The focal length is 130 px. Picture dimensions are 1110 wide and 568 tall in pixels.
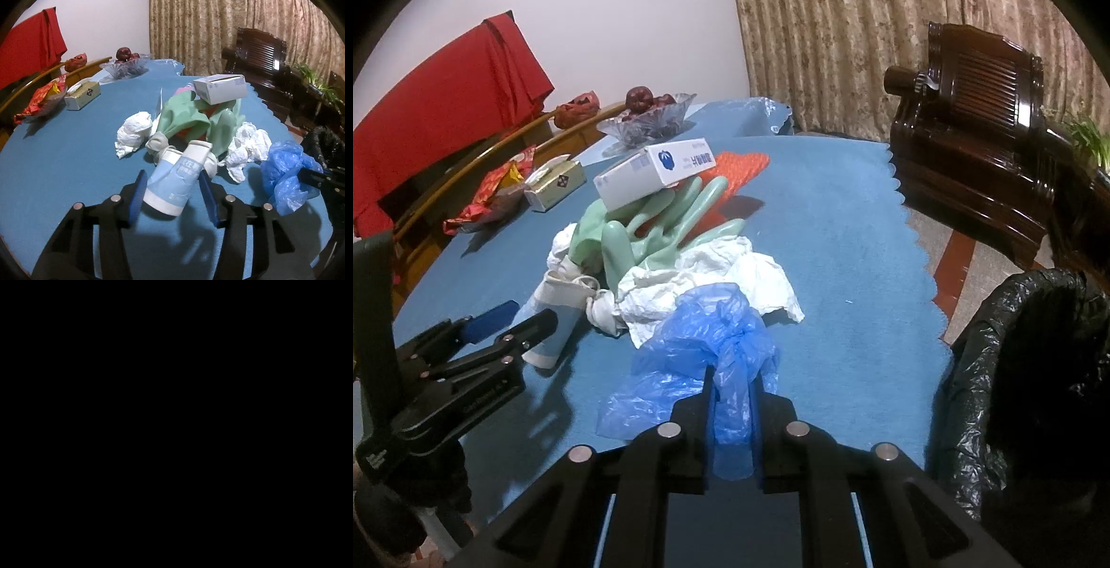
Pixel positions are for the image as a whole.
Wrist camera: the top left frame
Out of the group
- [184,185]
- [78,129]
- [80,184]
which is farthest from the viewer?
[78,129]

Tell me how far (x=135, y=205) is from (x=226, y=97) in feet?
0.498

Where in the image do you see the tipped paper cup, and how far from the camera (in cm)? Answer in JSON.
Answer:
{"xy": [174, 179], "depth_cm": 10.9}

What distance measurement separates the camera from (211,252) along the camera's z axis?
101 millimetres

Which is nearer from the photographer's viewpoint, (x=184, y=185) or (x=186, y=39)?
(x=184, y=185)

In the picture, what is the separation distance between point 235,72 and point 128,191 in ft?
4.646

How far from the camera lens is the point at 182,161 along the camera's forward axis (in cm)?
11.6

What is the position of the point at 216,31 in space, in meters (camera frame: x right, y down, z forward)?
(0.642, -1.662, 1.418)

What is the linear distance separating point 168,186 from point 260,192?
5.39 inches

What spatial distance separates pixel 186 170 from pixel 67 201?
7.38 inches

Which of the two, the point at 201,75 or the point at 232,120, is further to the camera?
the point at 201,75

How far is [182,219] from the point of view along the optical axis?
0.133 metres

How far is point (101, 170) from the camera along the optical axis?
0.185 metres

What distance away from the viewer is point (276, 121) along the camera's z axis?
0.274 meters

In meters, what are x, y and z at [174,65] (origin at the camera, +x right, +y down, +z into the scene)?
(0.011, -0.579, 0.887)

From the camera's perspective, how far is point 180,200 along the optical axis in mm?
107

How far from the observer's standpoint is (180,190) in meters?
0.106

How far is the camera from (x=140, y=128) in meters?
0.185
